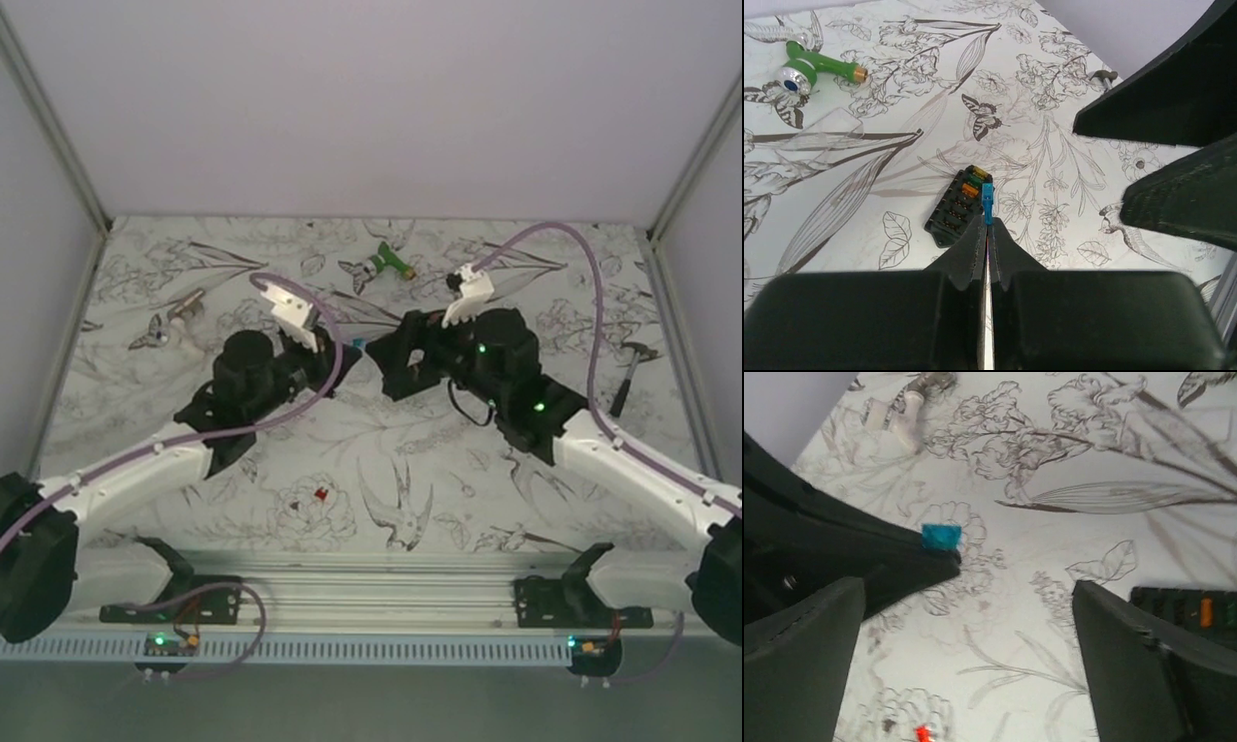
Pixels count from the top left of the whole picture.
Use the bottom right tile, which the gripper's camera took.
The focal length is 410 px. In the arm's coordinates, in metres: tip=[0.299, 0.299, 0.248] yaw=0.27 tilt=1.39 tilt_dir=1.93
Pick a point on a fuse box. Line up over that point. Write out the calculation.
Fuse box: at (1206, 619)
Where the gripper would land: (1090, 683)
Error right in the image ≈ 0.095 m
Error up in the image ≈ 0.032 m
Image right, in the arm's axes = (cos(yaw), sin(yaw)) = (cos(0.27), sin(0.27)) = (0.964, 0.267)
Image up, in the arm's axes = (-sin(yaw), cos(yaw)) = (-0.267, 0.964)
Move = error right · image right + error up · image up = 0.095 · (0.964, 0.267) + 0.032 · (-0.267, 0.964) = (0.083, 0.056) m
New position = tip + move = (0.299, 0.299) + (0.083, 0.056) = (0.382, 0.355) m
Distance to move = √(0.083² + 0.056²) = 0.100 m
Lined up before the move (within 0.02 m)? 0.100 ≥ 0.02, so no
